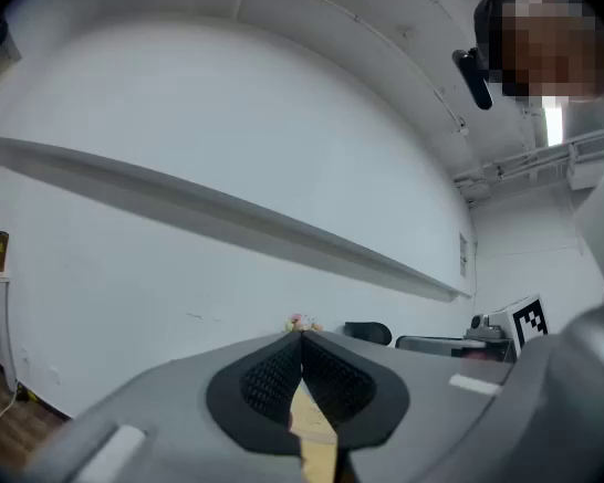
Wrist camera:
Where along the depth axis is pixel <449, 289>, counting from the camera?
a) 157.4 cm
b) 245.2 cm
a

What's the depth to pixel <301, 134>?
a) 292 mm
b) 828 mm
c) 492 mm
b

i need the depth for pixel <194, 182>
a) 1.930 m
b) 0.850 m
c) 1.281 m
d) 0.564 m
d

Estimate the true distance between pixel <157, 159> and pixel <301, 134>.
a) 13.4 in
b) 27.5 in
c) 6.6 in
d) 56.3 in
b

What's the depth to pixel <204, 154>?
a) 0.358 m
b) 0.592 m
b

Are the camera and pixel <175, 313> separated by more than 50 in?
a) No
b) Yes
a

